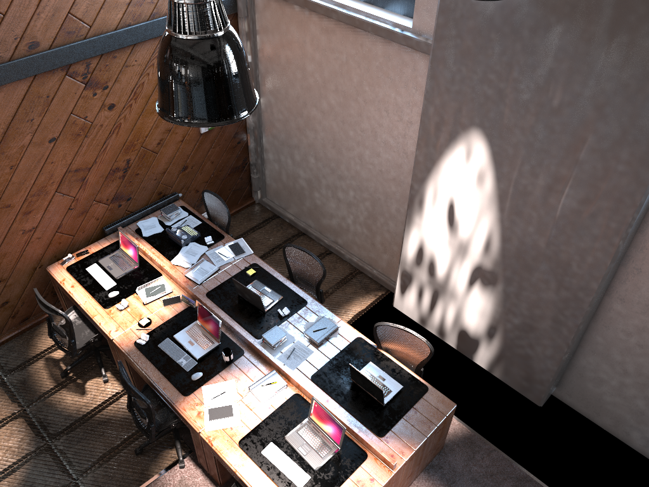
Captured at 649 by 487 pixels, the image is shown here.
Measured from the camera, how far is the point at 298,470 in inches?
173

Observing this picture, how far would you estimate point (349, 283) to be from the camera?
699cm

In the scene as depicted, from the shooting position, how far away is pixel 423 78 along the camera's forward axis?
511 centimetres

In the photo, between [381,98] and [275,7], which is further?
[275,7]

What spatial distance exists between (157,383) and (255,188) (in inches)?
141

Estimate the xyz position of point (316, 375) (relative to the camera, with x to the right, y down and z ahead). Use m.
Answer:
(-0.07, 1.19, 5.08)

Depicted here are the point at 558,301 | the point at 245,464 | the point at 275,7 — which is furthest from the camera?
the point at 275,7

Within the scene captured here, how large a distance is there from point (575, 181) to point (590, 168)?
0.50 feet

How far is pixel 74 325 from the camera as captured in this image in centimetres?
582

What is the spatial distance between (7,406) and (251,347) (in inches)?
102

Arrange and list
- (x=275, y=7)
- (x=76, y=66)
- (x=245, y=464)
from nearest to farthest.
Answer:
1. (x=245, y=464)
2. (x=76, y=66)
3. (x=275, y=7)

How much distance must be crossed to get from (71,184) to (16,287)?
1.27m

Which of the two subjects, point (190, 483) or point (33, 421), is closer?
point (190, 483)

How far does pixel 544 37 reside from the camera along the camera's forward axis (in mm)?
3826

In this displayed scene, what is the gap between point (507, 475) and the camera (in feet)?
17.0

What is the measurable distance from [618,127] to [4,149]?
16.9 ft

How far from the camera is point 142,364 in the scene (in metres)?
5.14

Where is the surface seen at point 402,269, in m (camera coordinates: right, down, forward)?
(0.84, 0.29, 6.11)

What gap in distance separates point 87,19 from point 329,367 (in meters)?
3.91

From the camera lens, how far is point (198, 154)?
6990 millimetres

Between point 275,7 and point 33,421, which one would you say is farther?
point 275,7

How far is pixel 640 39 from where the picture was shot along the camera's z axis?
11.2 feet

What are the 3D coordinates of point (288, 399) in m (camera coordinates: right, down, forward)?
(-0.32, 1.36, 4.89)
